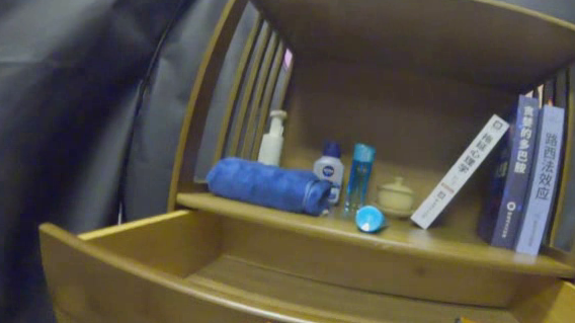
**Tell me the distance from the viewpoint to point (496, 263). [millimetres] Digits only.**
295

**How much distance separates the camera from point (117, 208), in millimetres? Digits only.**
772

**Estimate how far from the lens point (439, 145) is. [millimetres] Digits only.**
645

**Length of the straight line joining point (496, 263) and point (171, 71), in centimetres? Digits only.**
83.1

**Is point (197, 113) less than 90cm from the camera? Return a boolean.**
true

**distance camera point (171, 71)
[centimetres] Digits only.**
79.5

